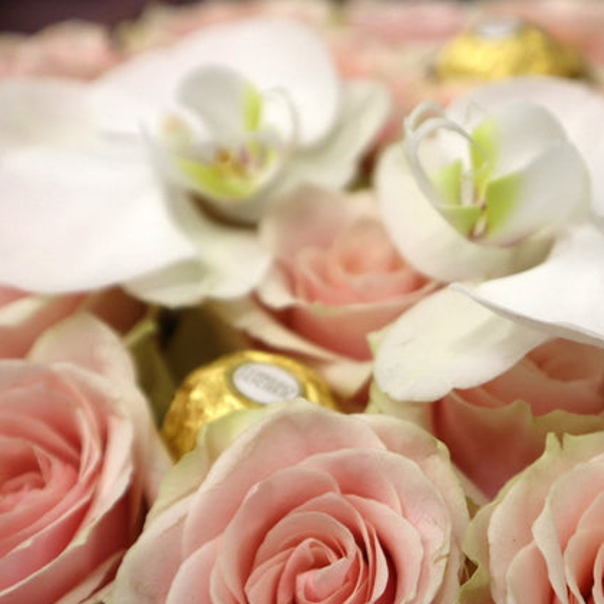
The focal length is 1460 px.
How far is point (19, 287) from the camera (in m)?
0.233
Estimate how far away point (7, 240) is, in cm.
24.1
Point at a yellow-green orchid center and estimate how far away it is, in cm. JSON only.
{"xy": [497, 172], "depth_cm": 22.7}
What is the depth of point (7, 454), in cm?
21.4
